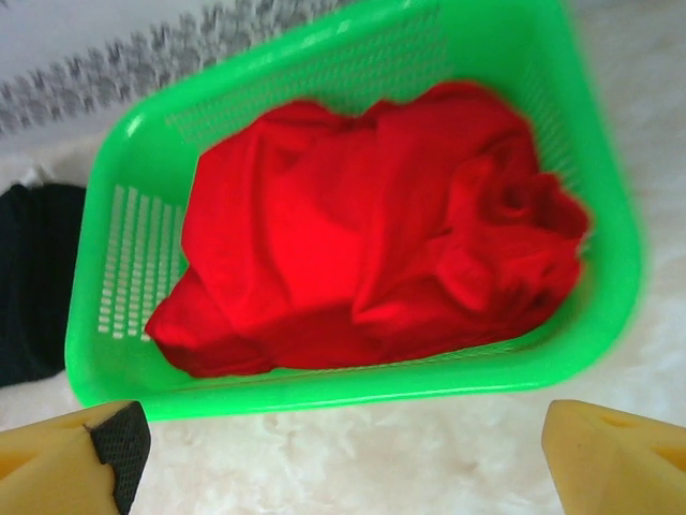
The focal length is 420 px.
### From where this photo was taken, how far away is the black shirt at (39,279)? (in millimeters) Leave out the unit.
447

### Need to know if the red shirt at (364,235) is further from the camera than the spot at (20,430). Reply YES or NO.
YES

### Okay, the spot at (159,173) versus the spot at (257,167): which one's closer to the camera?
spot at (257,167)

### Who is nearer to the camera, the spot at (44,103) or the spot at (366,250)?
spot at (366,250)

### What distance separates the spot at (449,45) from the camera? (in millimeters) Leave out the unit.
296

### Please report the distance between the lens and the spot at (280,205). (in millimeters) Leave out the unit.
300

